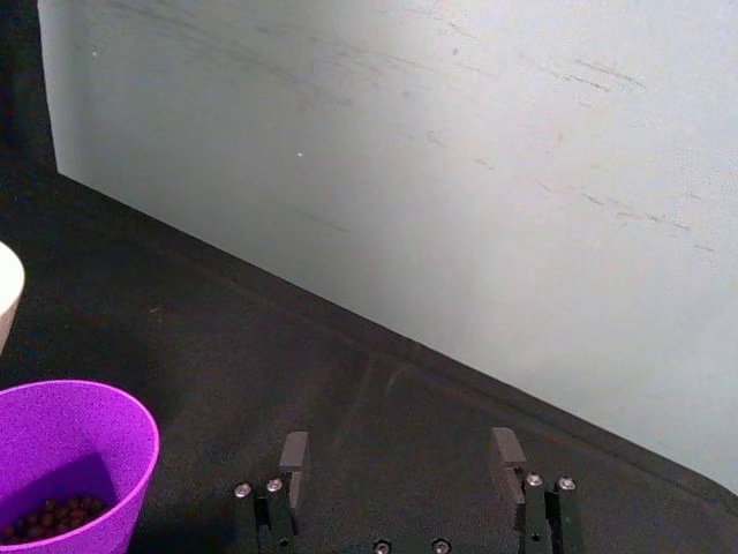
- I'm trying to tell which is farther from the camera, the spot at pixel x=313, y=68 or the cup at x=69, y=463.
- the spot at pixel x=313, y=68
- I'm trying to tell which is farther from the camera, the spot at pixel x=165, y=82 or the spot at pixel x=141, y=476.
- the spot at pixel x=165, y=82
- I'm trying to tell which is farther from the camera, the spot at pixel x=712, y=417 or the spot at pixel x=159, y=523.
- the spot at pixel x=712, y=417
- I'm trying to tell which is farther from the camera, the spot at pixel x=108, y=100 or the spot at pixel x=509, y=209.
- the spot at pixel x=108, y=100
- what is distance between the cup at x=69, y=463 and the spot at pixel x=712, y=417
[millimeters]
- about 806 mm
- What distance separates the spot at pixel x=159, y=523 from the spot at pixel x=165, y=82 in millimeters?
- about 722 mm
